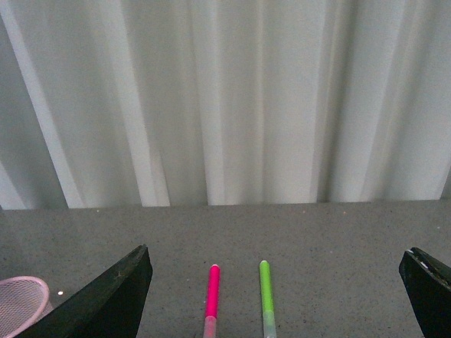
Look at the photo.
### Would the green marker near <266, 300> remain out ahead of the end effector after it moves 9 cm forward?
yes

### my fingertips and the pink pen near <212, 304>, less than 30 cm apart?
no

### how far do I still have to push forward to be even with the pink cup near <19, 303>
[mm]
154 mm more.

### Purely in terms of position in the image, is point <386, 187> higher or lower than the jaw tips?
In the image, point <386, 187> appears higher than the jaw tips.

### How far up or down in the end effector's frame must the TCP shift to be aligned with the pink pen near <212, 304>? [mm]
The up/down move of the end effector in its own frame that lines it up with the pink pen near <212, 304> is 281 mm down.

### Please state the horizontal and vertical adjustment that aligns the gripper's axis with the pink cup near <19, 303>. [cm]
Go 26.4 cm to the left and 21.5 cm down.

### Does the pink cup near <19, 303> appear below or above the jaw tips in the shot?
The pink cup near <19, 303> appears below the jaw tips in the shot.

